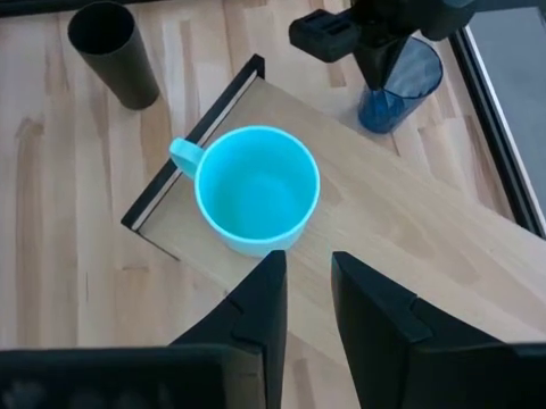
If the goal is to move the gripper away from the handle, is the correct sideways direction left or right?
Right
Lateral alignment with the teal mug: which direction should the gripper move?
Left
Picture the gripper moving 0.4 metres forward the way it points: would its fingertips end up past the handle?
Yes
